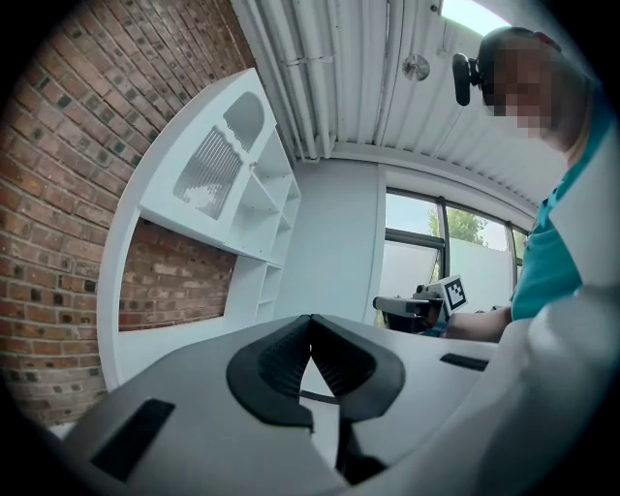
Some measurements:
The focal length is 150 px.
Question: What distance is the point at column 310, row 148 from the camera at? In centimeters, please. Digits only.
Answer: 141.3

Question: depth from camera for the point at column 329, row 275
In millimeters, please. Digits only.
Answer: 1370

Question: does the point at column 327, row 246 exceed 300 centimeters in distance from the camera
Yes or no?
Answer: No.

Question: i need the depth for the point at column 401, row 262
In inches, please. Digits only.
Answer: 63.8

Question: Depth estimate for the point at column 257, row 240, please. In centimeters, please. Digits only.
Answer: 89.3

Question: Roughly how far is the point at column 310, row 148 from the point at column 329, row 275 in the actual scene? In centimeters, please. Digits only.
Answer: 135.3

